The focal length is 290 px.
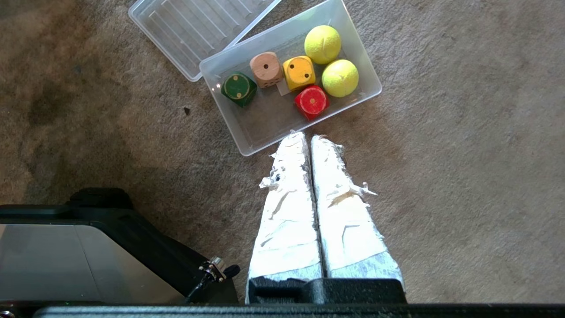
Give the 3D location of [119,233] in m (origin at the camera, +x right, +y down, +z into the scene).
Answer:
(-0.191, 0.085, 0.330)

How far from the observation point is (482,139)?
56.4 cm

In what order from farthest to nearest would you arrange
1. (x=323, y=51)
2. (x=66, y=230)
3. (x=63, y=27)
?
(x=63, y=27) > (x=323, y=51) > (x=66, y=230)

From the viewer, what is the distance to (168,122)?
56.4 cm

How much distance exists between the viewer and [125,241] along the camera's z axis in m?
0.328

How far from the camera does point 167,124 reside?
0.565 metres

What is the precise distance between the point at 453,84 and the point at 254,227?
49.1cm

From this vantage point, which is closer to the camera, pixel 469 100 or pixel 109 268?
pixel 109 268

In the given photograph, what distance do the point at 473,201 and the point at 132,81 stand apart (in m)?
0.731

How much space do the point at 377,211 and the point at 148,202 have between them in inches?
18.33

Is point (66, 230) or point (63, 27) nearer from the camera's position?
point (66, 230)

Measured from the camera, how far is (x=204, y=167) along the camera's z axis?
0.569 meters

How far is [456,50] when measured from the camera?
0.553m

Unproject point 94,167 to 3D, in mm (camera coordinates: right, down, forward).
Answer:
(-383, 13, 572)

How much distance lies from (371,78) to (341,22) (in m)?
0.111

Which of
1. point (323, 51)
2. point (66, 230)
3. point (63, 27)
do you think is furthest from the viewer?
point (63, 27)

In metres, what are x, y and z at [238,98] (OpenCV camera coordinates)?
(-0.080, -0.111, 0.506)

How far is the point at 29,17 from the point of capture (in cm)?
55.4

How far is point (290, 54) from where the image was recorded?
0.539 meters

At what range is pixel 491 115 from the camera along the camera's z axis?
1.841 ft

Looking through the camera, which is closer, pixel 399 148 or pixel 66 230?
pixel 66 230

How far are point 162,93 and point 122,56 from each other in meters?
0.107

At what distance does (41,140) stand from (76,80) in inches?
5.59
